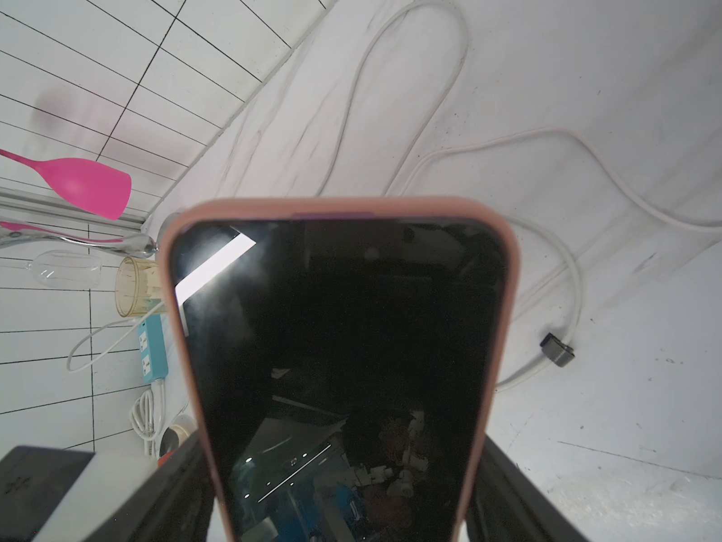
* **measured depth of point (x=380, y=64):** 37.3 cm
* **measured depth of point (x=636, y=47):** 24.5 cm
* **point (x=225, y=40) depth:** 45.2 cm
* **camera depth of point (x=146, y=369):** 60.8 cm
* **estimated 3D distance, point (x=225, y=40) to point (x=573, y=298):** 55.2 cm
